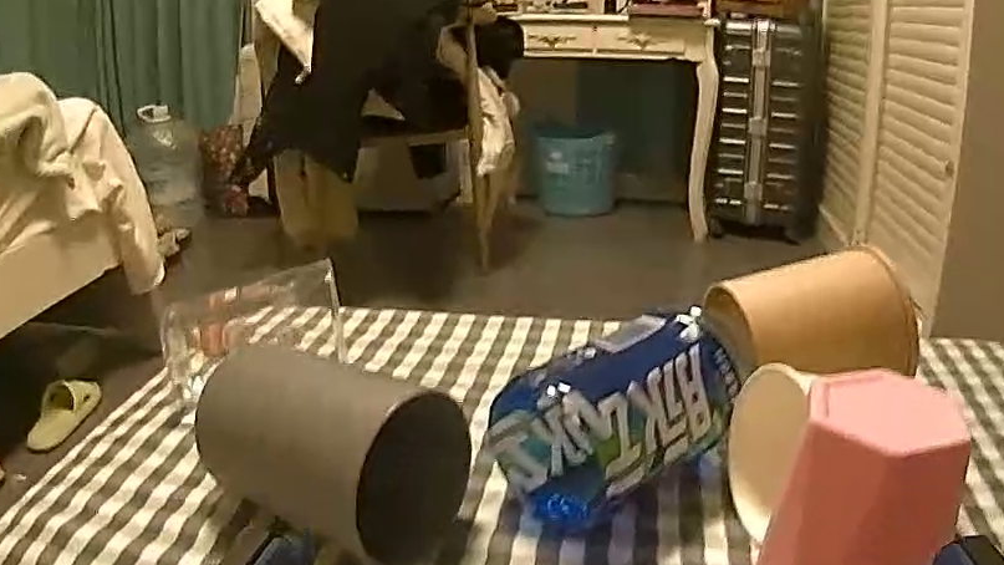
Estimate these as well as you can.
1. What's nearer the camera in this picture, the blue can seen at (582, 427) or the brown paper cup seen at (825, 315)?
blue can
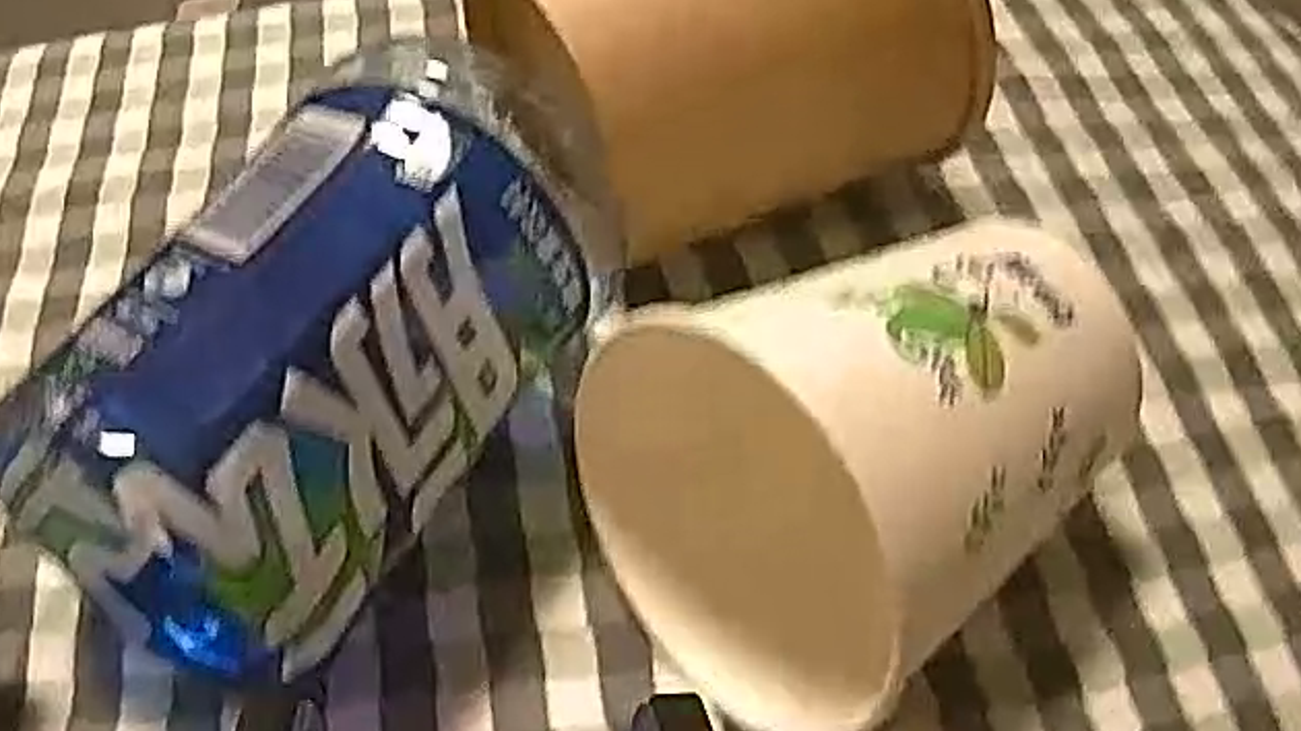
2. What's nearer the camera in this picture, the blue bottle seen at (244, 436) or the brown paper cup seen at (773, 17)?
blue bottle
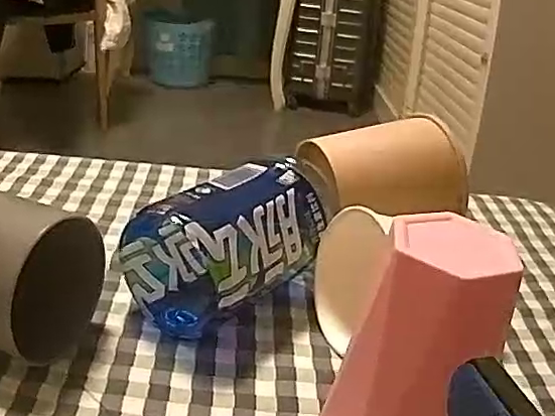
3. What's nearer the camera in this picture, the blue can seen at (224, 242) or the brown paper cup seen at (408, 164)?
blue can
